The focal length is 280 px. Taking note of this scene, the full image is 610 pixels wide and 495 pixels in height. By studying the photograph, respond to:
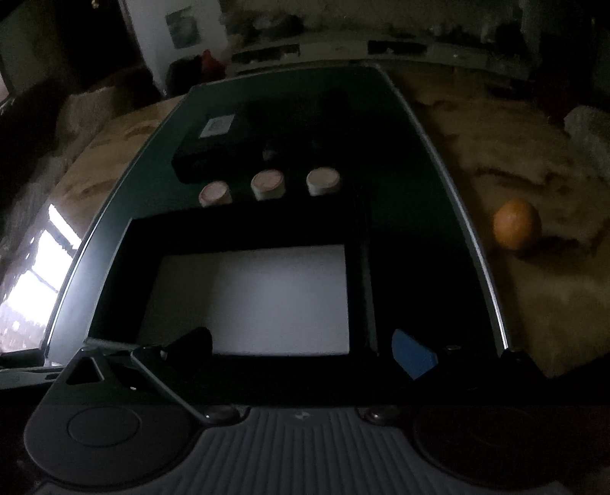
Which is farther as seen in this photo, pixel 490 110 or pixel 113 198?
pixel 490 110

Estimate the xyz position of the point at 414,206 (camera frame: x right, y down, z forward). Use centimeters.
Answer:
(13.7, -6.9, 32.3)

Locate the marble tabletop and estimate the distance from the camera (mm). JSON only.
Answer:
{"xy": [534, 297], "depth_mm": 241}

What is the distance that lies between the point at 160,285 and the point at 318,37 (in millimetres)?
2000

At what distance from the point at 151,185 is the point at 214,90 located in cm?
41.9

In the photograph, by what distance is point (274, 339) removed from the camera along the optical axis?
249 millimetres

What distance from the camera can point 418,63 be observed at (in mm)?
1489

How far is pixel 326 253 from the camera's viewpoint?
11.59 inches

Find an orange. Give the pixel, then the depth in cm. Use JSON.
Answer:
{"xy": [517, 225], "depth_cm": 24.6}

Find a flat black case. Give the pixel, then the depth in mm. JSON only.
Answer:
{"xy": [214, 152], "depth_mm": 370}

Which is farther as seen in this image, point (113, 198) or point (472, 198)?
point (113, 198)

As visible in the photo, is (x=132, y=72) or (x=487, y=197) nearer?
(x=487, y=197)

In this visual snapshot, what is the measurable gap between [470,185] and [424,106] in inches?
10.81

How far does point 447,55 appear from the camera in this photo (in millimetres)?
1389

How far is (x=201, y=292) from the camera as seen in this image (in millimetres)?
285

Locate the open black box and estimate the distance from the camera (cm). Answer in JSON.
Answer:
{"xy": [111, 274], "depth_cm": 24.9}

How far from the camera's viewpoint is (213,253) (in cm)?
31.2

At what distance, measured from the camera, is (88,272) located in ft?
1.08

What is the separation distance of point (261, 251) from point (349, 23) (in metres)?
2.10

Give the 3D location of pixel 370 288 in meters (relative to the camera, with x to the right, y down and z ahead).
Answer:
(0.050, 0.019, 0.203)

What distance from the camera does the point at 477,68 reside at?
54.91 inches
